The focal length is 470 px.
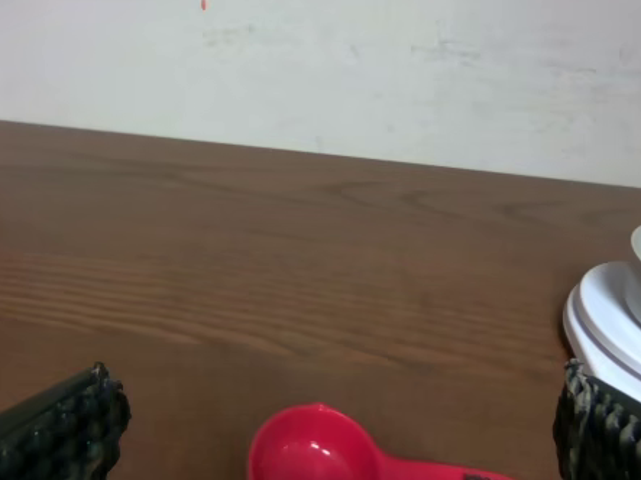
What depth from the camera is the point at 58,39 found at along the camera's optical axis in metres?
0.57

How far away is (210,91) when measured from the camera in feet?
1.93

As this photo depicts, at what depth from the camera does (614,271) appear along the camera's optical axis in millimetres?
354

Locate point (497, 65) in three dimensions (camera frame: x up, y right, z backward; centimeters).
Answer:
(20.3, 20.6, -53.4)

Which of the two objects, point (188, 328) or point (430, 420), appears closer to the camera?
point (430, 420)

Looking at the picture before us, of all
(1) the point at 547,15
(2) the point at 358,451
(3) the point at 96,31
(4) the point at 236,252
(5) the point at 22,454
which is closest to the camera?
(5) the point at 22,454

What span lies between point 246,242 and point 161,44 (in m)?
0.30

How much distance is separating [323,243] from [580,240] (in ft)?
0.88

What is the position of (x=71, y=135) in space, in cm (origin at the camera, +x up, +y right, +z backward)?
(13.4, -31.6, -61.1)

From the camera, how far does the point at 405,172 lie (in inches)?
22.96

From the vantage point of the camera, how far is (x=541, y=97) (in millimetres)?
547

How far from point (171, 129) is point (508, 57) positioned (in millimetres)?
425

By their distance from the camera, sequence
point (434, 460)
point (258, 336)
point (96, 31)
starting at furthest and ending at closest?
1. point (96, 31)
2. point (258, 336)
3. point (434, 460)

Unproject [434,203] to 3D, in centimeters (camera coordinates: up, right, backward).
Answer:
(4.1, 12.7, -51.7)

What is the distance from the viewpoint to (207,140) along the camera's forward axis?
24.48 inches

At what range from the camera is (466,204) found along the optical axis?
52.2cm

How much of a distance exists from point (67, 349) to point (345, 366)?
0.596 feet

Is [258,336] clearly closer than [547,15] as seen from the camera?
Yes

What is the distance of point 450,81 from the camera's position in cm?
55.0

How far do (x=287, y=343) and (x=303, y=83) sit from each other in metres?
0.36

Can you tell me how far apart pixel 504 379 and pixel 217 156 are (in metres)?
0.42

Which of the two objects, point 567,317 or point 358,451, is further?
point 567,317

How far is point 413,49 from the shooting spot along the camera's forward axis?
536mm
